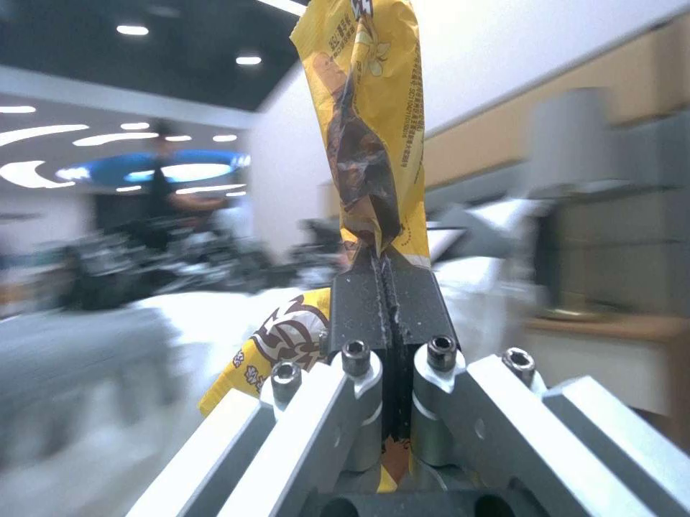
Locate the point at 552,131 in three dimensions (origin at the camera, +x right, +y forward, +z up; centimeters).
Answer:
(63.3, 106.0, 28.7)

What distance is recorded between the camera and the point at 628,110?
1.115m

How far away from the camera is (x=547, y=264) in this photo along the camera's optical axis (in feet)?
4.222

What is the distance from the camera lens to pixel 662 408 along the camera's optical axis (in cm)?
88.4

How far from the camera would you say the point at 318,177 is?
2.775 metres

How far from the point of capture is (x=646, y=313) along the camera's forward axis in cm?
110.4

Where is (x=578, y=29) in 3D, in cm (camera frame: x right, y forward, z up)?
(87.1, 128.8, 63.7)

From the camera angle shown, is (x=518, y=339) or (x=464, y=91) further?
(x=464, y=91)

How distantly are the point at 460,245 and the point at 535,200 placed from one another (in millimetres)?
412

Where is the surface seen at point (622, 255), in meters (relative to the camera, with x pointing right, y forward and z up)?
(0.918, 1.142, 0.002)

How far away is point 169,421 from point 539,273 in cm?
126.6

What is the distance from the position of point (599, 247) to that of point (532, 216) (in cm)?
22.2

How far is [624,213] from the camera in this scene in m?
1.132

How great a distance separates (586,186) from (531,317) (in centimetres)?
34.7

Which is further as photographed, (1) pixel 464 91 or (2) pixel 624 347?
(1) pixel 464 91

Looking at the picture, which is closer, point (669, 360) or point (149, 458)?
point (149, 458)

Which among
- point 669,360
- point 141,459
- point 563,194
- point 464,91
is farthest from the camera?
point 464,91

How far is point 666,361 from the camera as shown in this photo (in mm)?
875

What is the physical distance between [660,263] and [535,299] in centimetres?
36.3

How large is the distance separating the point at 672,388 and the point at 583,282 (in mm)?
398

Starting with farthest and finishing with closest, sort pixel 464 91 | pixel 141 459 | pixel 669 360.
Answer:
pixel 464 91 > pixel 669 360 > pixel 141 459

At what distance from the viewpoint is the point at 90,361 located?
543 millimetres

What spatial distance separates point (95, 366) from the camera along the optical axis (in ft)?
1.778
